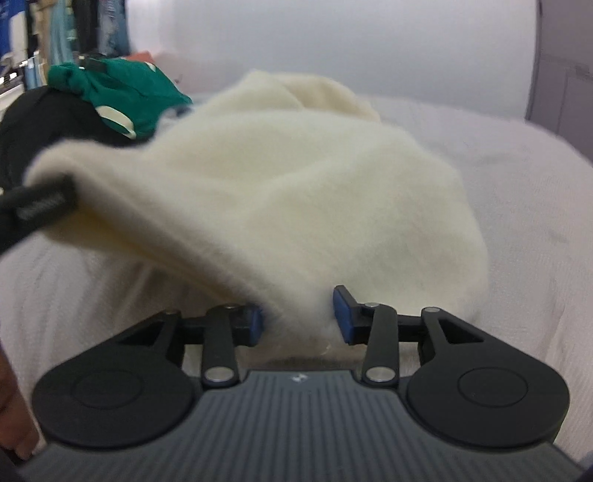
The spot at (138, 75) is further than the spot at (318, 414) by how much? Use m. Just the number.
0.437
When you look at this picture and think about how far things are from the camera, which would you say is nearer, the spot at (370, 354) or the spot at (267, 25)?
spot at (370, 354)
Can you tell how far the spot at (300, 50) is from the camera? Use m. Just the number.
1.464
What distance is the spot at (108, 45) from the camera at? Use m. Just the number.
1.091
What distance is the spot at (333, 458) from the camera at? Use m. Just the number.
0.033
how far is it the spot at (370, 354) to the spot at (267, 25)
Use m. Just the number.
1.899
